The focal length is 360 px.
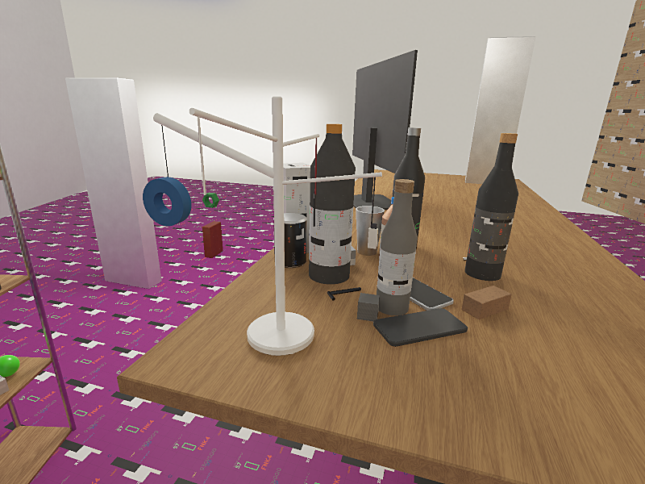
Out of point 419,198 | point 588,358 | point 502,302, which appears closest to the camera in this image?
point 588,358

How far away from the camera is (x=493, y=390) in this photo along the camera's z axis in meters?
0.47

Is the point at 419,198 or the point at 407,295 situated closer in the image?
the point at 407,295

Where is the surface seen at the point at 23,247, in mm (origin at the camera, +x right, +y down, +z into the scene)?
(-909, 16, 1107)

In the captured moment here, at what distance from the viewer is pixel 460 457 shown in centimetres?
37.7

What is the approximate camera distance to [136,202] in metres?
2.22

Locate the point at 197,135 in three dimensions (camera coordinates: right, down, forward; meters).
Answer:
(-0.173, -0.146, 0.501)

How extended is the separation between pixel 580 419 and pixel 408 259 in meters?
0.30

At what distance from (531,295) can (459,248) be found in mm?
261

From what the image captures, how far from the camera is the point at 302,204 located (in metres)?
0.86

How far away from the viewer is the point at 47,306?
7.142ft

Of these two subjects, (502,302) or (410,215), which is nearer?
(410,215)

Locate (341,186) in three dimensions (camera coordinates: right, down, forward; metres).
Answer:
(0.035, -0.103, 0.680)

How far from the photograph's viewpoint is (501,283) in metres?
0.77

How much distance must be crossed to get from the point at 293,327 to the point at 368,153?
0.90 metres

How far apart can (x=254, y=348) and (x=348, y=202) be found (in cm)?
32.3

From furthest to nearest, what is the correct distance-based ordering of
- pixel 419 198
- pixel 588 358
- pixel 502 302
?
pixel 419 198
pixel 502 302
pixel 588 358

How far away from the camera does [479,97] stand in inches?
68.65

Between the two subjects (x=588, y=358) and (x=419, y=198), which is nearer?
(x=588, y=358)

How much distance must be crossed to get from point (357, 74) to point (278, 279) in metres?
1.24

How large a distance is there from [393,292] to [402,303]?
2.9cm

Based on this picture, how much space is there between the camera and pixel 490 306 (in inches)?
24.95

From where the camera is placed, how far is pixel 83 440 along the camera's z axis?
1321 mm
